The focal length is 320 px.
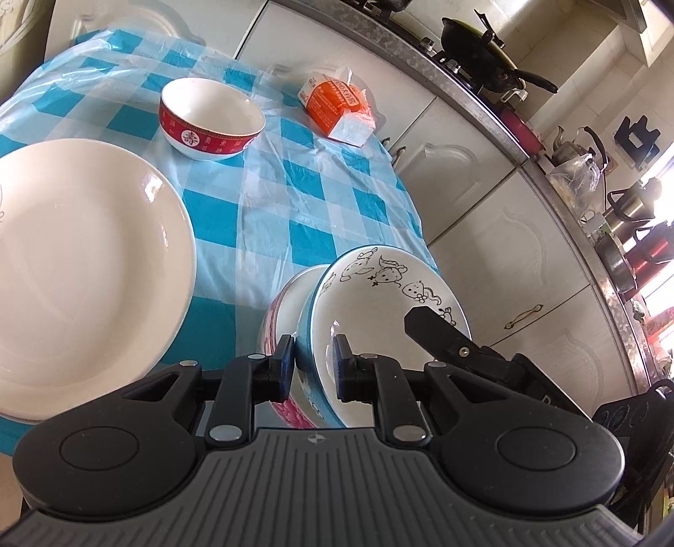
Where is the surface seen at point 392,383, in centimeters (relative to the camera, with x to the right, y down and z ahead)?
(2.0, 3.3, 8.1)

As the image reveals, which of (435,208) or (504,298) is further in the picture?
(435,208)

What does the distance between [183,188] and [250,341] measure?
149mm

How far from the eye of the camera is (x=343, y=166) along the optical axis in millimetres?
436

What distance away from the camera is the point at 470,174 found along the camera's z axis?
76.8cm

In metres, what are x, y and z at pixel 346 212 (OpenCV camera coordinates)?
(0.029, -0.065, 0.376)

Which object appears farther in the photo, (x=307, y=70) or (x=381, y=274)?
(x=307, y=70)

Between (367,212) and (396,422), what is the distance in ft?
1.180

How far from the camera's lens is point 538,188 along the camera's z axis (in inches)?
27.36

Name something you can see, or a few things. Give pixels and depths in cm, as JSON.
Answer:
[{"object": "large white plate", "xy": [76, 269], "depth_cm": 14.2}, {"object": "blue cartoon bowl", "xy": [379, 307], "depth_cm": 18.8}, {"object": "pink-patterned bowl", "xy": [282, 312], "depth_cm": 15.7}, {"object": "red-banded bowl", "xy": [211, 118], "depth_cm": 29.4}, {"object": "orange tissue pack", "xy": [337, 105], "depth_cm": 43.3}]

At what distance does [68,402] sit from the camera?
95 millimetres

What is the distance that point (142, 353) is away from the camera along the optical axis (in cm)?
12.7

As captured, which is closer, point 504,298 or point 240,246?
point 240,246

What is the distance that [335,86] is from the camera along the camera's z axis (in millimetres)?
444

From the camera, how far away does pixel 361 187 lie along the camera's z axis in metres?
0.435

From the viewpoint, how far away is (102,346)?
0.427 feet

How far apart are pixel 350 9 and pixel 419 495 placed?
559 millimetres

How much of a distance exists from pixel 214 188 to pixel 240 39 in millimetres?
336
